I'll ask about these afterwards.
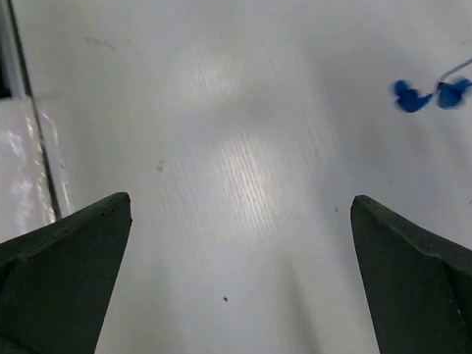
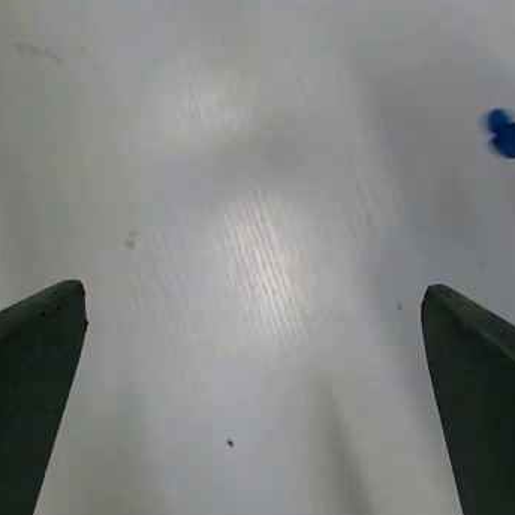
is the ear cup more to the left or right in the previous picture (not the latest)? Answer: right
